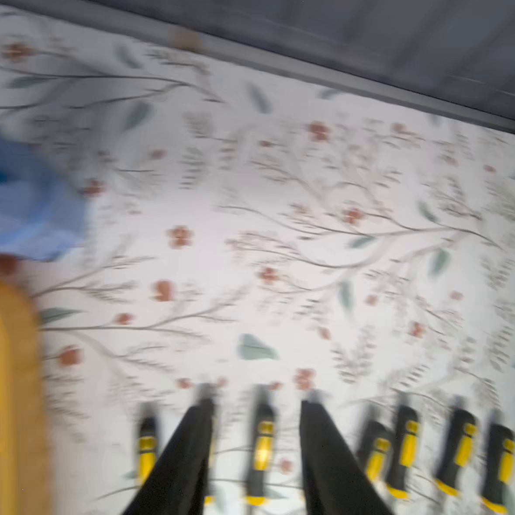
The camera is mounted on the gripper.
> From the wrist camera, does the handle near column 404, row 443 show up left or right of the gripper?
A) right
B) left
A) right
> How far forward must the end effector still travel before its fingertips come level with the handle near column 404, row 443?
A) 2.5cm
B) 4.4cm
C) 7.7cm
C) 7.7cm
